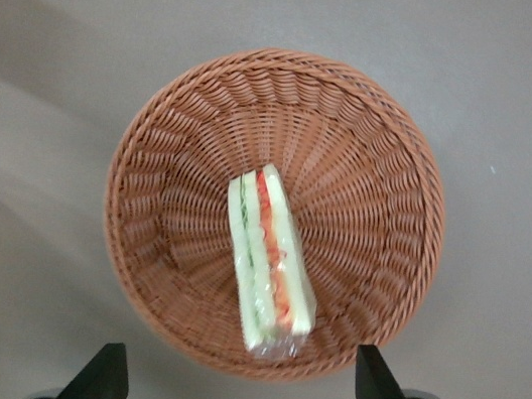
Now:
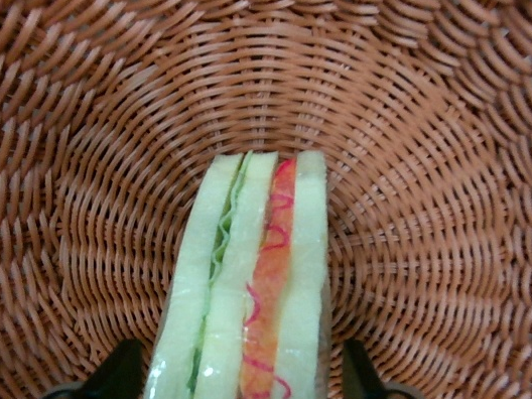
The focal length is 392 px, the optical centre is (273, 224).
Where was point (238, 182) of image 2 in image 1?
[242, 188]
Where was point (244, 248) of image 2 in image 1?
[253, 212]
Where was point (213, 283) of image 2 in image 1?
[246, 229]
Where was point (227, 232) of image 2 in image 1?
[245, 209]
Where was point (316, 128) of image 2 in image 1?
[268, 152]
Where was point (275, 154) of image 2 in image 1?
[254, 171]
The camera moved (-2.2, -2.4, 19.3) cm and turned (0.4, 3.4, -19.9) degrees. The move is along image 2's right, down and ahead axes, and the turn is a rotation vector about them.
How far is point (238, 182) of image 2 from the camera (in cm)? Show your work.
Match in image 1: (242, 188)
Lens distortion: small
With the camera's turn undone = (242, 188) rotated by (-0.4, -3.4, 19.9) degrees = (233, 178)
Shift in x = 233 - 238 = -5 px, too small to triangulate
Depth ≈ 14.9 cm
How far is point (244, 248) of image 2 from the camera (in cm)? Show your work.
Match in image 1: (253, 212)
Lens distortion: small
With the camera's turn undone = (253, 212) rotated by (-0.4, -3.4, 19.9) degrees = (235, 205)
Shift in y = 205 - 248 = -43 px
Pixels from centre = 205 - 224 = -19 px
Depth = (focal length * move down - pixels from centre * move ahead) / shift = (392 * (-2.4) - (-19) * 19.3) / (-43) = (-940.8 - (-366.7)) / (-43) = -574.1 / (-43) = 13.4 cm
